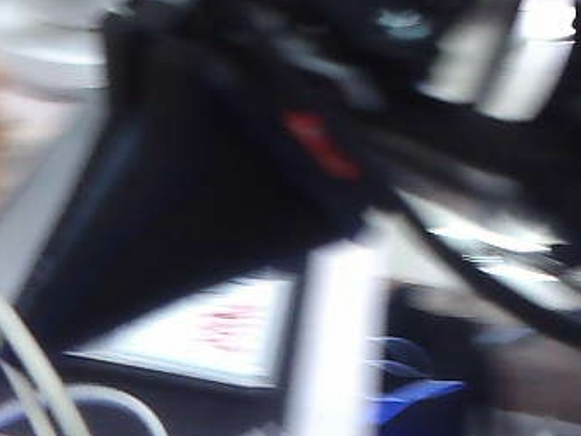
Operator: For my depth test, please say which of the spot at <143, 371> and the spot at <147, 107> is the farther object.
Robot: the spot at <143, 371>
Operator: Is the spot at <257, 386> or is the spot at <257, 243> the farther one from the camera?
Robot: the spot at <257, 386>
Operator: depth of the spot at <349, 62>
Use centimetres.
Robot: 15.8 cm
